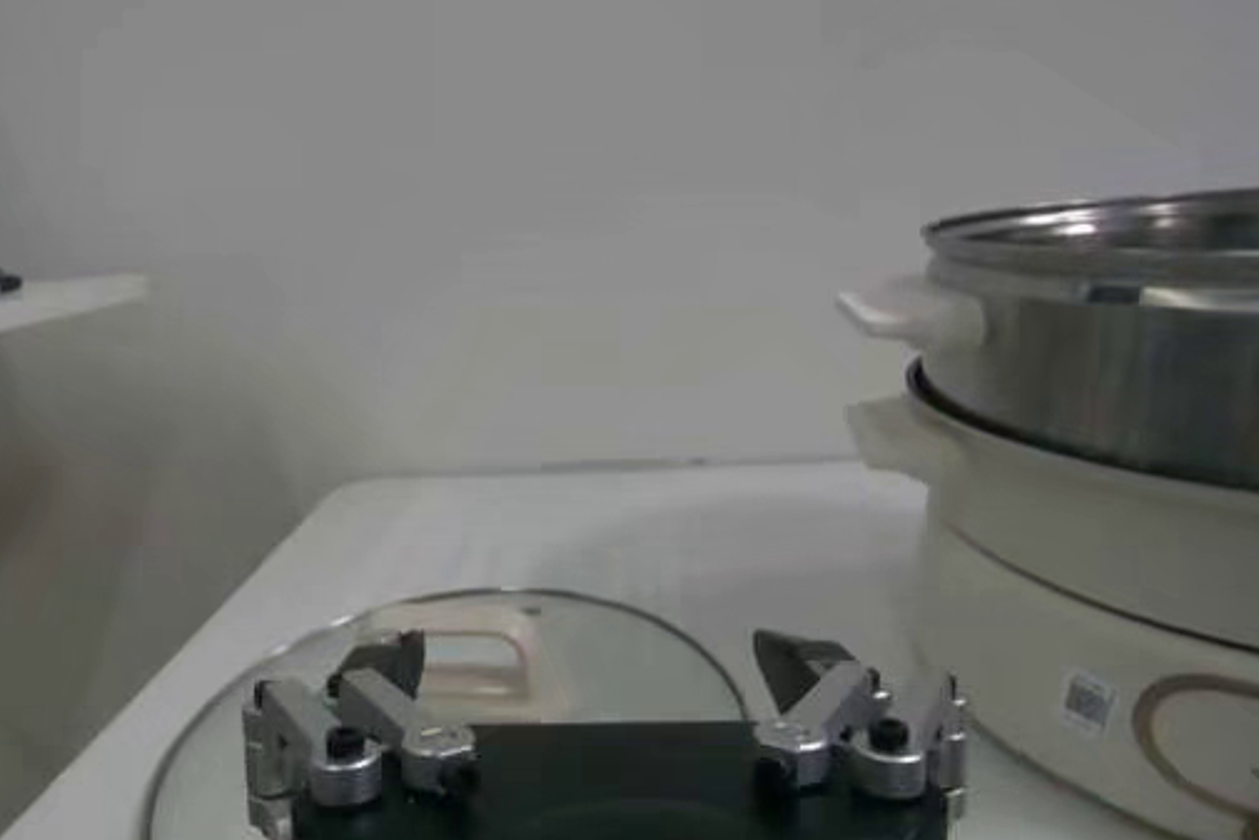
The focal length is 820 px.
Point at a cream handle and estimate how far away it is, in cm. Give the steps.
Pixel: (903, 310)
Endpoints: (843, 314), (983, 314)
Span in pixels = 983 - 843 = 140 px
Physical span ~ 5.5 cm
Distance = focal length * physical span / span in pixels = 820 * 5.5 / 140 = 32.2 cm
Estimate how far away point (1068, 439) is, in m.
0.294
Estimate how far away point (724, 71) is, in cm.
63.8
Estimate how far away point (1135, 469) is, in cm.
27.3
